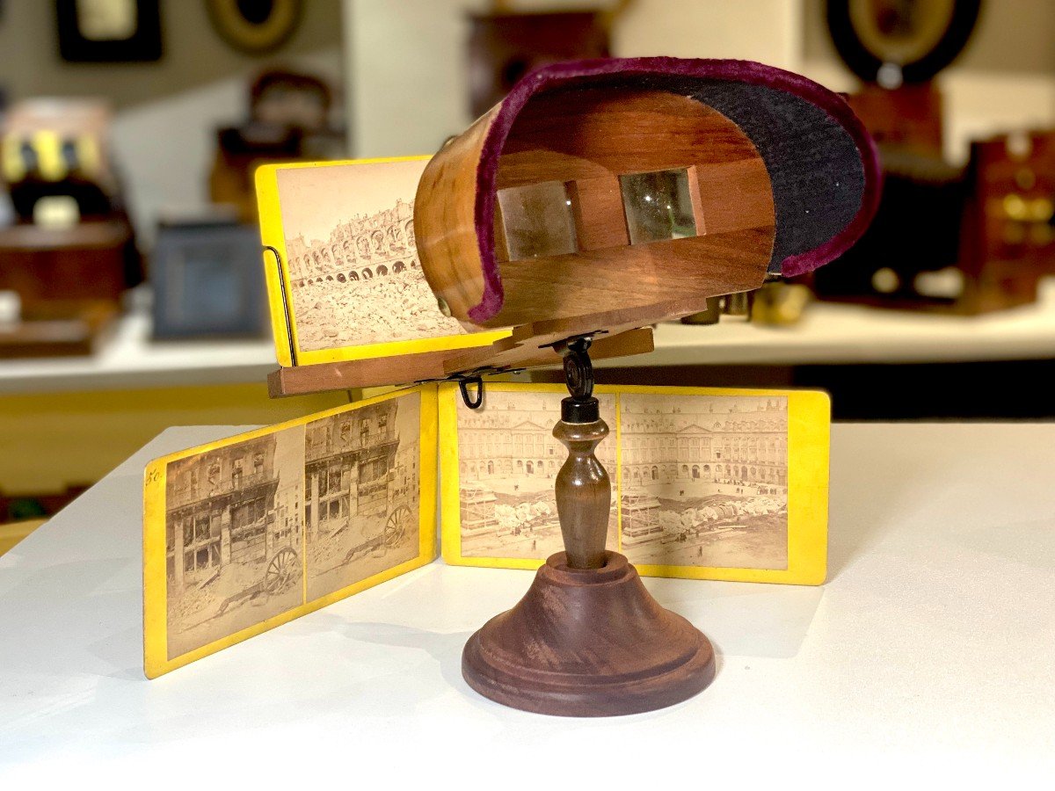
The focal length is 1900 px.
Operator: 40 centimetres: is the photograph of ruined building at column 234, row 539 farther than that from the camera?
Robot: yes
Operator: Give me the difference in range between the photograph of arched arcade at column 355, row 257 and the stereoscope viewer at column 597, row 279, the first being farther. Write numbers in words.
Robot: eleven centimetres
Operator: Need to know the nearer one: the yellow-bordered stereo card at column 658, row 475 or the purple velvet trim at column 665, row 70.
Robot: the purple velvet trim
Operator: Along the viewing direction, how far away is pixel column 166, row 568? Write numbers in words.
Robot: seventy-eight centimetres
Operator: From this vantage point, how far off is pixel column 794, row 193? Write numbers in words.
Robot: eighty-one centimetres
